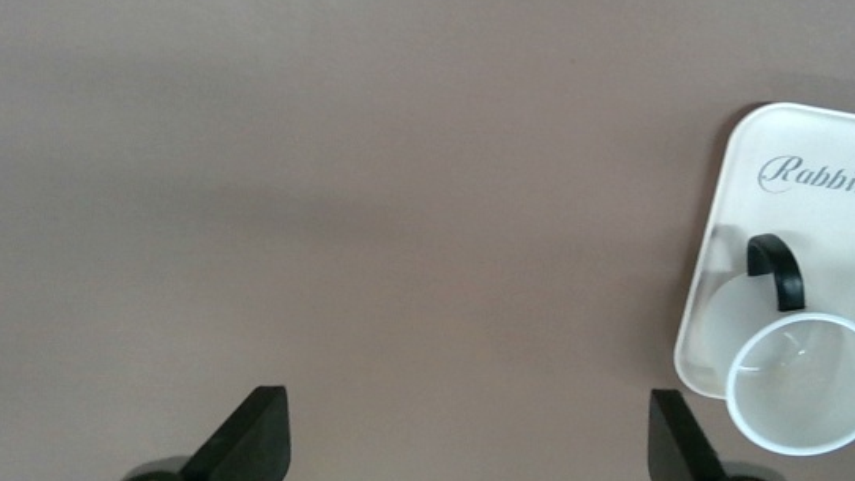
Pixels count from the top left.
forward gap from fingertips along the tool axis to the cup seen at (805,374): 10.3 inches
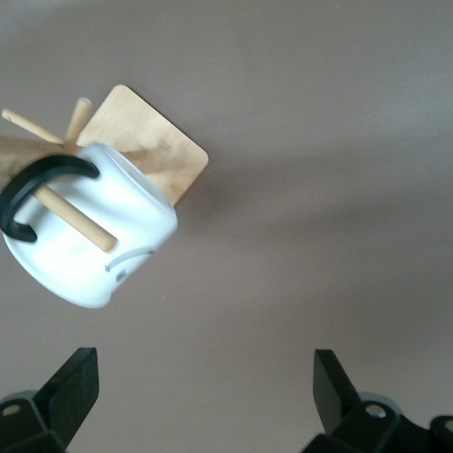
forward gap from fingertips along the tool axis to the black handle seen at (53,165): 2.1 inches
